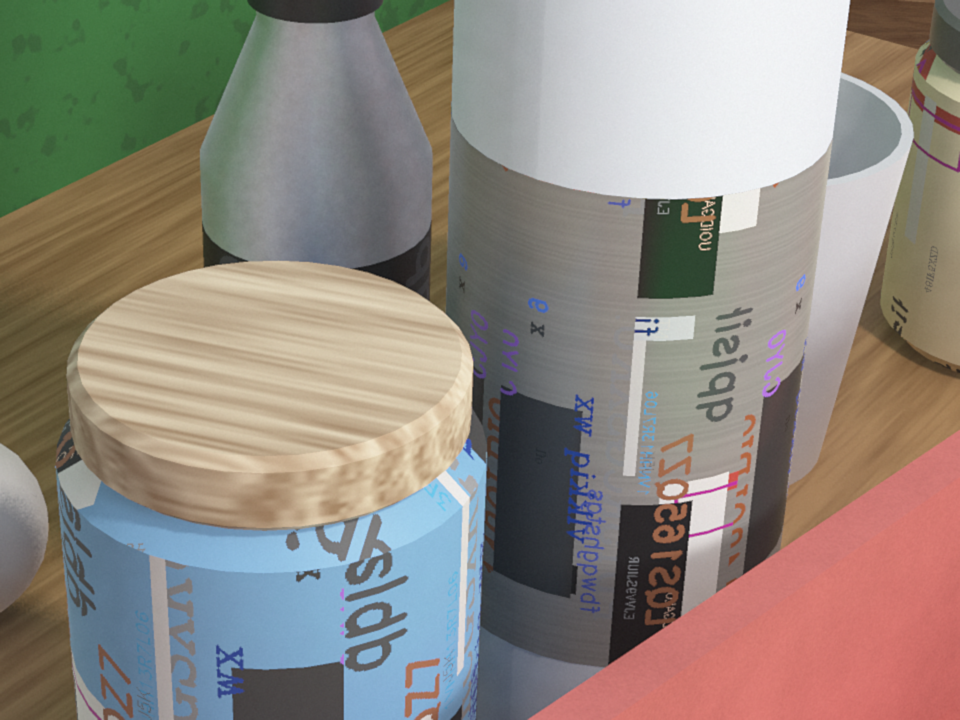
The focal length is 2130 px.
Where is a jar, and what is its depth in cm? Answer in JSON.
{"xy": [272, 501], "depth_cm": 35.3}
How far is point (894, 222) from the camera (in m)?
0.641
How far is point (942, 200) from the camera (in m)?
0.612
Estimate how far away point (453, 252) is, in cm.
43.0
